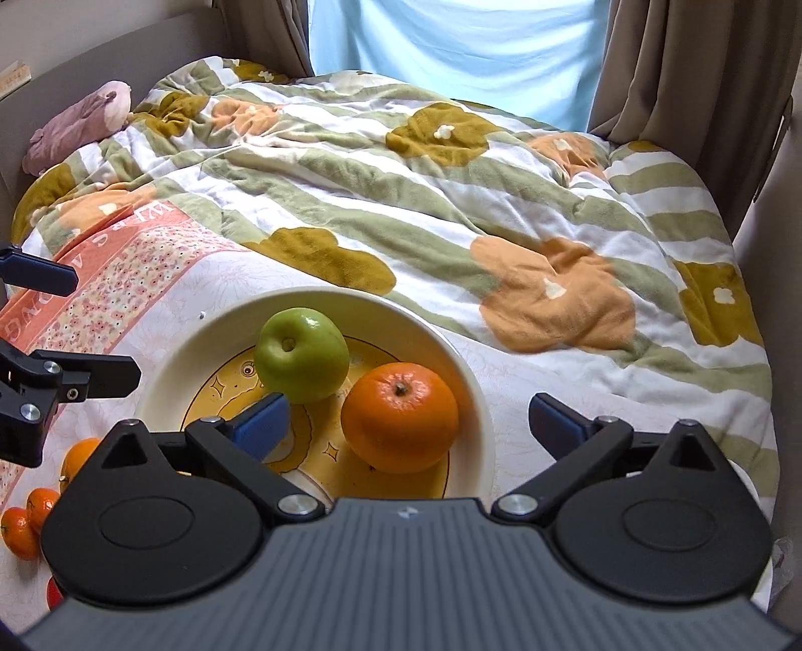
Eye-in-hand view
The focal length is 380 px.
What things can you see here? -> I can see fruit, a round dish, a bed with a flowered cover, curtains and a black gripper.
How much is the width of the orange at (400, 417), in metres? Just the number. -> 0.056
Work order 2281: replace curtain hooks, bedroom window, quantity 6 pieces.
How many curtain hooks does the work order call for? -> 6 pieces
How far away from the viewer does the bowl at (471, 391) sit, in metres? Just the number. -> 0.190
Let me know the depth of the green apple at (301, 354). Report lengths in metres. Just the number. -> 0.183
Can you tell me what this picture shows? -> A black gripper reaches toward a dish of fruit in front of a bed with a patterned cover, with a curtained window behind it.
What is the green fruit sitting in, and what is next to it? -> It is in a round cream dish, next to an orange fruit.
